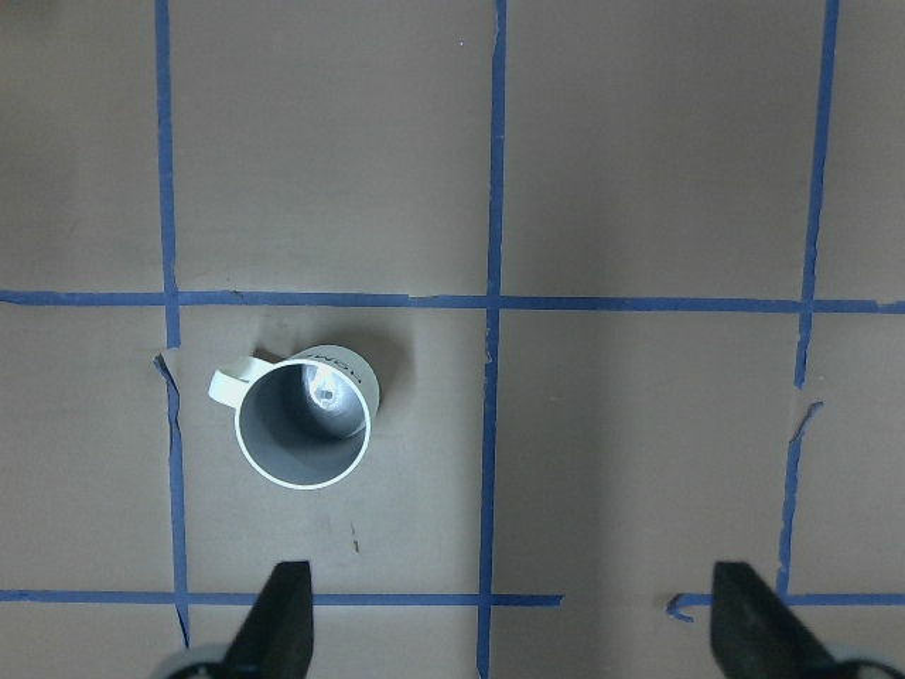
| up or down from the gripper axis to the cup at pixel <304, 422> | Down |
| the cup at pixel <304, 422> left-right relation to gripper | Left |
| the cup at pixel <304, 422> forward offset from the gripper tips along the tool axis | 341 mm |
